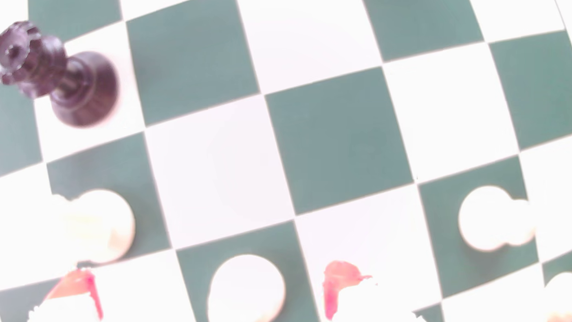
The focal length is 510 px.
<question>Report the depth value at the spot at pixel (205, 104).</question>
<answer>149 millimeters</answer>
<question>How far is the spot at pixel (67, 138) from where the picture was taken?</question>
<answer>149 millimeters</answer>
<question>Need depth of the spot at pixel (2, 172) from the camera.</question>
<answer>148 millimeters</answer>
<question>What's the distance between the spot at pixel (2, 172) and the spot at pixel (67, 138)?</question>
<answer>30 millimeters</answer>
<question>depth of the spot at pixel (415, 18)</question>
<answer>150 millimeters</answer>
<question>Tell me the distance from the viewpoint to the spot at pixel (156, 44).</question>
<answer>150 millimeters</answer>
